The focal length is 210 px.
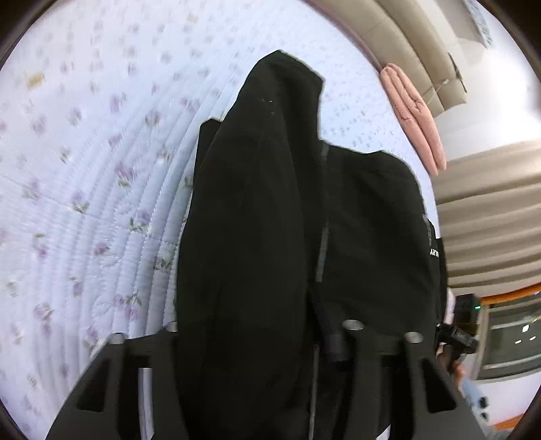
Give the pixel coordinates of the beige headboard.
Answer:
[406,44]

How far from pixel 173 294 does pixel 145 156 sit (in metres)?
0.091

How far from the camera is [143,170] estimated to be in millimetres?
113

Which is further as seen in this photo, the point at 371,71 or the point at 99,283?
the point at 371,71

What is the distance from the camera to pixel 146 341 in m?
0.065

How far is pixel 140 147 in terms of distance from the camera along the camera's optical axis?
113 millimetres

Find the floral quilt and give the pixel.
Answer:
(85, 169)

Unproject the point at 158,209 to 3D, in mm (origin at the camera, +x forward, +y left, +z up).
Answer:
(117, 67, 14)

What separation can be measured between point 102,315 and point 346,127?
0.394 m

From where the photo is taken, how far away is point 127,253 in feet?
0.332

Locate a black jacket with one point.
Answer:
[257, 203]

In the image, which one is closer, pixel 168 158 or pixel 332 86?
pixel 168 158

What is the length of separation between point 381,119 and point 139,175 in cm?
65.3

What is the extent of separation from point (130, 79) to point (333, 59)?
536 millimetres

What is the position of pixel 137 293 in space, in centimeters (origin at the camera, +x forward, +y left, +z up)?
(10.1, 7.5, -3.6)

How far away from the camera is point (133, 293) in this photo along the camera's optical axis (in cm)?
9.9

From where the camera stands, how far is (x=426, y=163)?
35.21 inches

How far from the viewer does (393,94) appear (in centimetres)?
73.6

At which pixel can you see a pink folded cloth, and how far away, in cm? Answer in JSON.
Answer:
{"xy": [413, 112], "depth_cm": 67.0}

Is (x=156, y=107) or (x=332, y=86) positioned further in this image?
(x=332, y=86)

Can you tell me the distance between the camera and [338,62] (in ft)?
1.371
